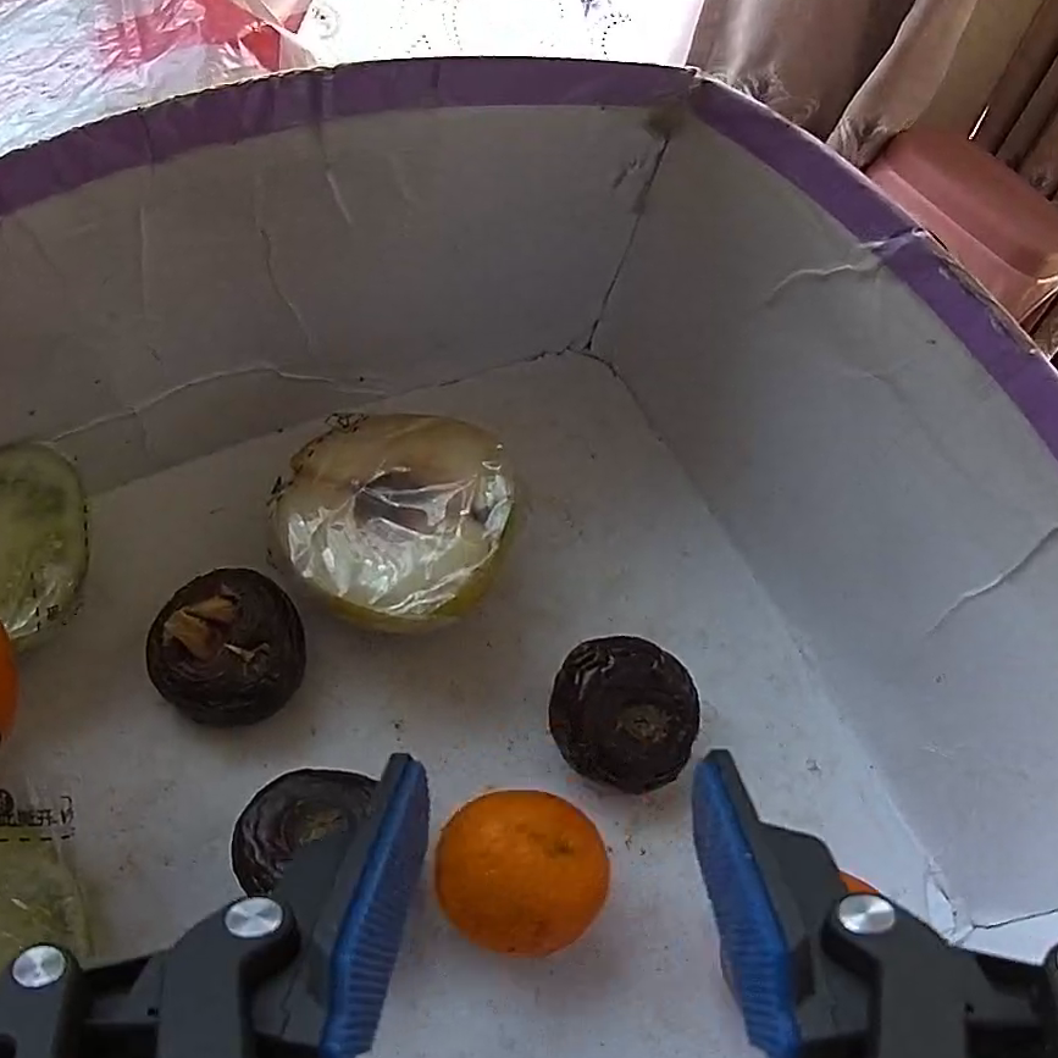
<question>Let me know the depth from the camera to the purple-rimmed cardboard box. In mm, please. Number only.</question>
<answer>208</answer>
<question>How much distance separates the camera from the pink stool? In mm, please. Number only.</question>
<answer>725</answer>
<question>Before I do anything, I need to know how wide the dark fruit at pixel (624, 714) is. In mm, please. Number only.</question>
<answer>38</answer>
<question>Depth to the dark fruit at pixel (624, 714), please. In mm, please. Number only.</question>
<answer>179</answer>
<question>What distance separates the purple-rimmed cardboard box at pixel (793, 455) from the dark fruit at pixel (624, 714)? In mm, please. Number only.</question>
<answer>91</answer>
